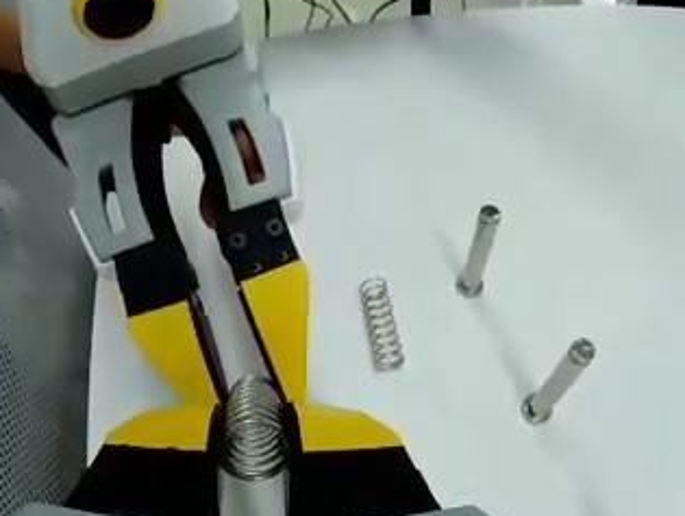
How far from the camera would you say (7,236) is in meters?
0.227

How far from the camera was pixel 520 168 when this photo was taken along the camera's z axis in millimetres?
345

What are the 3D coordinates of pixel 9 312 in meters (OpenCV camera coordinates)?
(-0.185, 0.037, 0.212)

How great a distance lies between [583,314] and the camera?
0.249 meters

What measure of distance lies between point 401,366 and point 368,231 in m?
0.099

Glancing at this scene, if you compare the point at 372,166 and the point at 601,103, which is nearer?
the point at 372,166

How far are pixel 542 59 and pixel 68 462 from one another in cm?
59.9

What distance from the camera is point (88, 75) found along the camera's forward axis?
12.9 centimetres

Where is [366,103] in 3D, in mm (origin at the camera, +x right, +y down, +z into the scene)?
(26, -142, 416)

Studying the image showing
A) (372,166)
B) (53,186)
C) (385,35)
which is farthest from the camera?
(385,35)

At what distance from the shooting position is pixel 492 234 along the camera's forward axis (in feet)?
0.747

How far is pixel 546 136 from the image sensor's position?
0.375 metres

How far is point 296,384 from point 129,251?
0.068 m

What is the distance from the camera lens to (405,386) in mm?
226

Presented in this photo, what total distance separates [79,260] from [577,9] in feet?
2.708

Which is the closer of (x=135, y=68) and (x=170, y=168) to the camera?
(x=135, y=68)

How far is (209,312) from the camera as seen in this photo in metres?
0.257

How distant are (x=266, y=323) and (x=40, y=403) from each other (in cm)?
17.1

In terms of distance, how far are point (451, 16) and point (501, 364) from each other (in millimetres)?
545

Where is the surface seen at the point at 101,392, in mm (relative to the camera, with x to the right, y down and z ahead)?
(-125, 77, 217)

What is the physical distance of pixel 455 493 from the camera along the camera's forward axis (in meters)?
0.187

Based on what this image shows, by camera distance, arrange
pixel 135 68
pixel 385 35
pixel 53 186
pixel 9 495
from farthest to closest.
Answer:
pixel 385 35 → pixel 53 186 → pixel 9 495 → pixel 135 68

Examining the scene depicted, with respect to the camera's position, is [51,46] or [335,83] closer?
[51,46]
